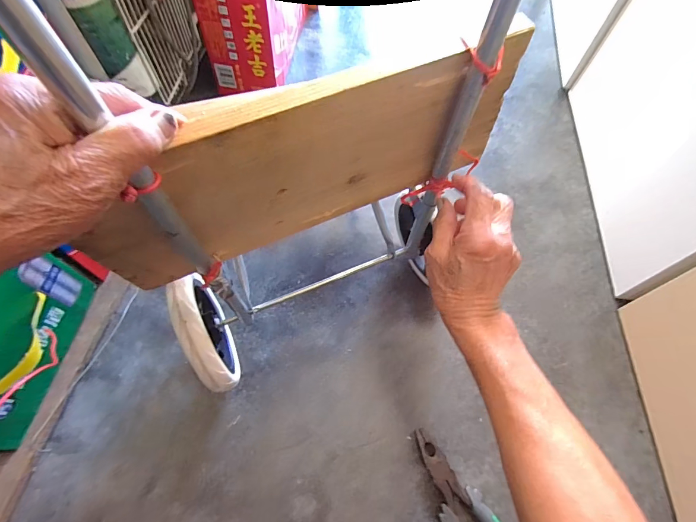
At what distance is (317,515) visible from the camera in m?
0.402

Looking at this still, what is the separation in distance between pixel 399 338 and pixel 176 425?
30.3 centimetres

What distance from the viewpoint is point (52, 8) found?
38.7cm

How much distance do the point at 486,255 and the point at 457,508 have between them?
1.017ft

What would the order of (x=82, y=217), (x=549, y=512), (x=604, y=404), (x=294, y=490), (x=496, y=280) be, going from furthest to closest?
(x=604, y=404), (x=294, y=490), (x=496, y=280), (x=549, y=512), (x=82, y=217)

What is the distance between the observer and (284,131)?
23.2 cm

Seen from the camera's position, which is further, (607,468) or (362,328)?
(362,328)

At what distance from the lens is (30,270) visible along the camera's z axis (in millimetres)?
396

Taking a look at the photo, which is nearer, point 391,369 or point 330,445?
point 330,445

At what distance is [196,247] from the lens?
0.927 feet

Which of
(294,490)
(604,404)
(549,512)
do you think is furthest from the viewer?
(604,404)

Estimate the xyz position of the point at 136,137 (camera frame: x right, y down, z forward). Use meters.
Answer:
(-0.101, -0.059, 0.172)

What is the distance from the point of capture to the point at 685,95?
464 mm

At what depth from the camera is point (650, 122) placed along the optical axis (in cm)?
51.6

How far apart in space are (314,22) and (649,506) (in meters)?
1.093

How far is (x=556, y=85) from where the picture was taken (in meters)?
0.777

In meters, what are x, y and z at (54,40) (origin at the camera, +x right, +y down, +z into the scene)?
(-0.113, -0.085, 0.141)

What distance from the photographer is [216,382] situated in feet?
1.217

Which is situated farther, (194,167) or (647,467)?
(647,467)

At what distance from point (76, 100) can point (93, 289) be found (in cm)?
42.5

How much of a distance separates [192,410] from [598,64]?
2.946 feet

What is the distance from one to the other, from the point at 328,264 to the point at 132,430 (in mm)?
327

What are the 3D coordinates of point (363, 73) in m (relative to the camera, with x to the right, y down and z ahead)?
(0.010, -0.122, 0.233)
